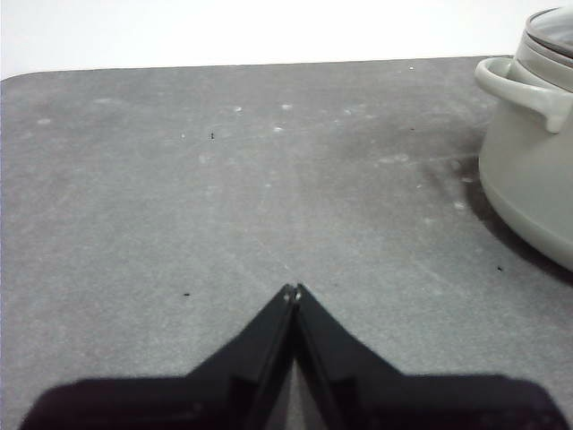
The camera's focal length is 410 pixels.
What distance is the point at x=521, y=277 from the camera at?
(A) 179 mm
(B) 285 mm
(B)
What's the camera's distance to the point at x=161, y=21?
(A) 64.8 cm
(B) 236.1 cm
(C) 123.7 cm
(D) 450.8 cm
(A)
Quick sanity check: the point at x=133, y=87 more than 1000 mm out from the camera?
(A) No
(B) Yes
(A)
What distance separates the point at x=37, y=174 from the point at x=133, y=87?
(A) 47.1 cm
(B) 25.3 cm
(B)
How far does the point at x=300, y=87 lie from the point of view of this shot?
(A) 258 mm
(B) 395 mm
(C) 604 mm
(C)
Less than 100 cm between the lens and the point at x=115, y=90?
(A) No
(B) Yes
(B)
